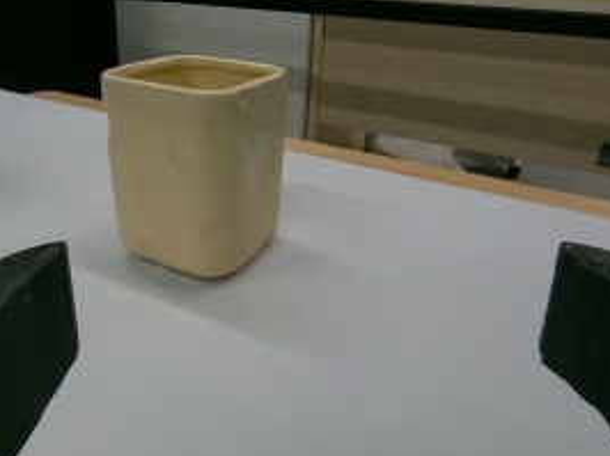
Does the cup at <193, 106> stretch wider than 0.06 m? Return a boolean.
True
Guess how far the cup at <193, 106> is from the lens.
23.0 cm.
